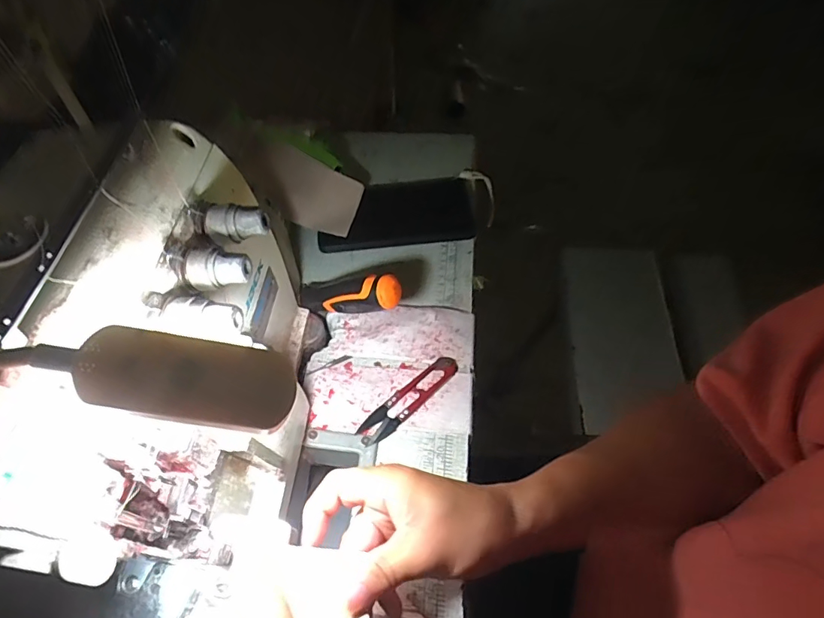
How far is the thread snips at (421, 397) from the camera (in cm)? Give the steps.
Edges: (361, 441), (455, 360)
True span across the line of sight ≈ 10.6 cm
Apparent span = √((455 − 361)² + (441 − 360)²) = 124 px
Focal length ≈ 480 px
Depth = focal length × true span / apparent span = 480 × 10.6 / 124 = 41.0 cm
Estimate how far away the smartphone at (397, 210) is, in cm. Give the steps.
Edges: (317, 234), (477, 217)
True span across the line of sight ≈ 17.6 cm
Apparent span = √((477 − 317)² + (234 − 217)²) = 161 px
Depth = focal length × true span / apparent span = 480 × 17.6 / 161 = 52.5 cm
